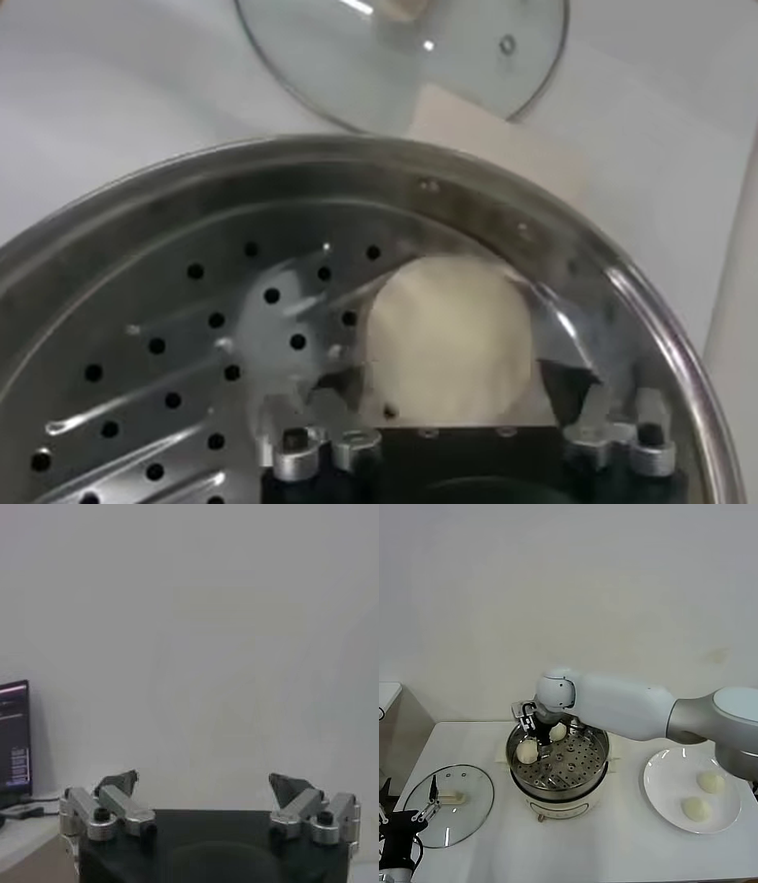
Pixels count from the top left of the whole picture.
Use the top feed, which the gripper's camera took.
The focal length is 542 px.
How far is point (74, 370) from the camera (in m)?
0.212
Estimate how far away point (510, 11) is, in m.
0.466
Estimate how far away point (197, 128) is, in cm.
38.7
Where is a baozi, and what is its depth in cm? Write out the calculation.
Location: (446, 339)
Endpoints: (365, 340), (532, 340)
Size in the image = 532 - 365 = 167 px
True size: about 7.5 cm
Depth = focal length * true size / size in the image = 542 * 7.5 / 167 = 24.3 cm
